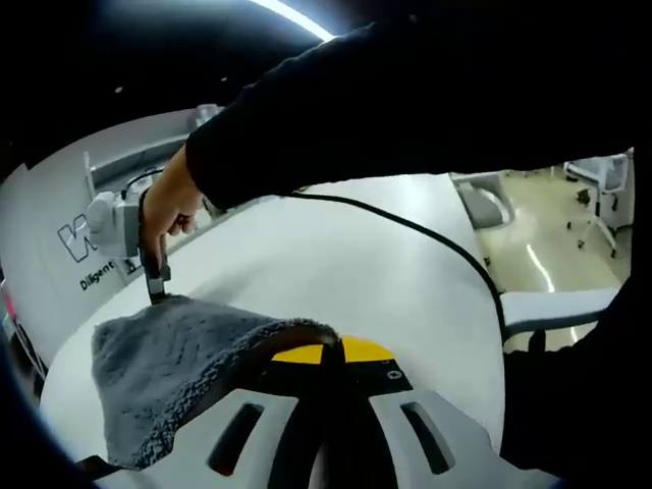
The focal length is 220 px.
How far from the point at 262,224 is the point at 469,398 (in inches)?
24.68

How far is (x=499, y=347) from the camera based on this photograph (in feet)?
0.263

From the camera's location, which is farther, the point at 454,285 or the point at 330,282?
the point at 330,282

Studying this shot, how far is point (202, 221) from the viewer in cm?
253.3

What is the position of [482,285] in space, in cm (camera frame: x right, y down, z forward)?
(11.2, 3.1, 12.8)

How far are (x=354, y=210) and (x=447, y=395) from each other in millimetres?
369

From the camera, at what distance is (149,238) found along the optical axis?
173mm

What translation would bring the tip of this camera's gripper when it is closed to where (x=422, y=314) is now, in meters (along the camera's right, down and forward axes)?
(0.065, -0.003, 0.007)

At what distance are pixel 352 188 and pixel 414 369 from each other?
0.587 m

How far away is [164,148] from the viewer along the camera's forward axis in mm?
1856

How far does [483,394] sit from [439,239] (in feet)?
0.550

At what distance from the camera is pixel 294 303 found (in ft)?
0.644

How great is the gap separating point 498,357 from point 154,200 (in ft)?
0.955

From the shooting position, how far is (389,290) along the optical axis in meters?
0.167

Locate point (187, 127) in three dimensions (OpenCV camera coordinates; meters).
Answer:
(-2.320, -1.894, 2.590)

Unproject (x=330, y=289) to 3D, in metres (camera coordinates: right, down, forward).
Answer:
(0.001, 0.043, 0.198)

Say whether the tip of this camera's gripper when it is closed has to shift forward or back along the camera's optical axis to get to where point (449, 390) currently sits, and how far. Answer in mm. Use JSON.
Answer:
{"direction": "back", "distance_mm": 49}

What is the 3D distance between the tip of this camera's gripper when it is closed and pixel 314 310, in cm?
5.4

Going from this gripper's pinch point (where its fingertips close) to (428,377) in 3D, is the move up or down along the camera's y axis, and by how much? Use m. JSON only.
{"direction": "down", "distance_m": 0.019}

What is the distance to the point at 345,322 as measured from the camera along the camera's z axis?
5.96 inches

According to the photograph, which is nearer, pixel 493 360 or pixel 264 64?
pixel 493 360

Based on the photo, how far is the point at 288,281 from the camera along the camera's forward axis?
9.37 inches

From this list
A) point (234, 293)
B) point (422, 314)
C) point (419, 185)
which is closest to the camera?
point (422, 314)

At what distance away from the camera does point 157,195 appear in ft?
0.505

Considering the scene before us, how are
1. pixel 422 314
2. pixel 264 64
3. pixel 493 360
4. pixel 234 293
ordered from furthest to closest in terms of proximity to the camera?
pixel 264 64 > pixel 234 293 > pixel 422 314 > pixel 493 360

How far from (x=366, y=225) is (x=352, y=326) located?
0.195m

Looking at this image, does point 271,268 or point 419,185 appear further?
point 419,185
